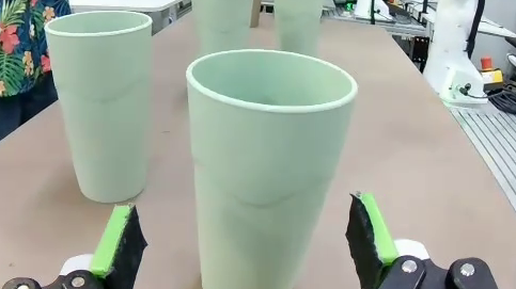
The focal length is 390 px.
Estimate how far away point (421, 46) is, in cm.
200.4
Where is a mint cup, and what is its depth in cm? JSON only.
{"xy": [269, 109], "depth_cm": 16.2}
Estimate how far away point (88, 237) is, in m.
0.298
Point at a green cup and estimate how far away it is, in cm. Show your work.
Position in the image: (221, 6)
Opposite edges: (196, 20), (249, 20)
Apparent span = 249 - 196 = 53 px
True span ≈ 7.3 cm
Distance = focal length · true span / apparent span = 390 · 7.3 / 53 = 53.7 cm
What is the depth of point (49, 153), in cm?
41.7
